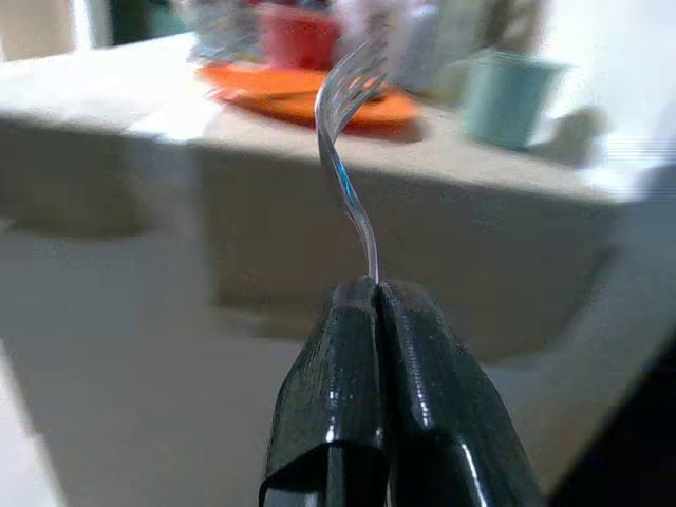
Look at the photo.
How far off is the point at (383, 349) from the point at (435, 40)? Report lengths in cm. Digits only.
59.2
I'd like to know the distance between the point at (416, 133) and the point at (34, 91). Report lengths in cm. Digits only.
30.6
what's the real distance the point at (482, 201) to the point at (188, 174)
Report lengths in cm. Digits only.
21.2
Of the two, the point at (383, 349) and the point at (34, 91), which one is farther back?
point at (34, 91)
